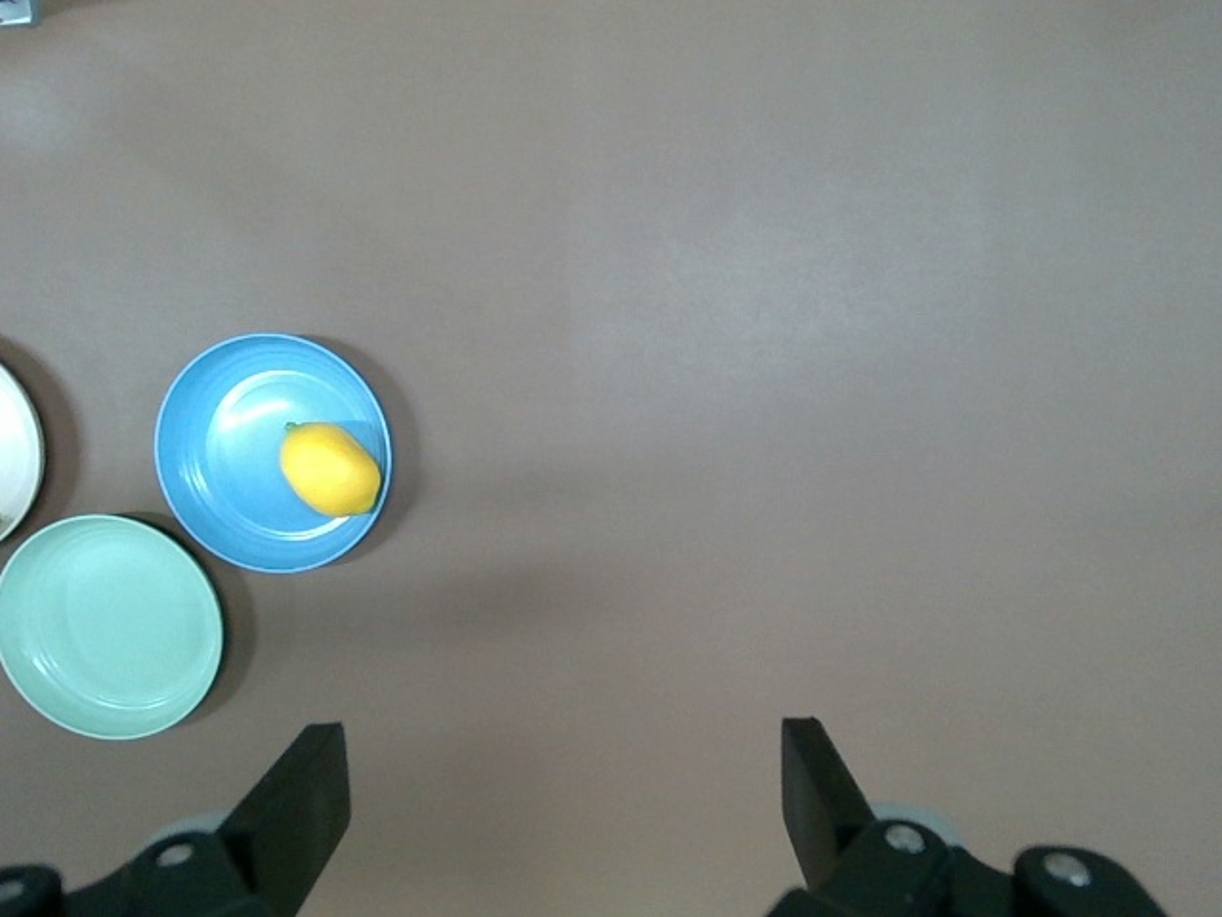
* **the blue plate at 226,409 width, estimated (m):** 0.195
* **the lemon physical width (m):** 0.064
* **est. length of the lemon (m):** 0.095
